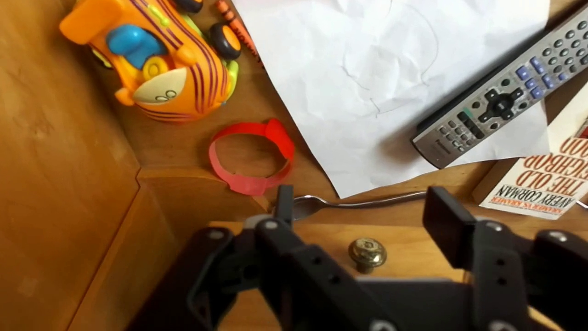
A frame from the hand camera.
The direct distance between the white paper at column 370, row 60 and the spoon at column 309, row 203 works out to 18.9cm.
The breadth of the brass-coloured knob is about 1.9cm.
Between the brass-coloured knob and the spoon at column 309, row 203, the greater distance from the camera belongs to the spoon.
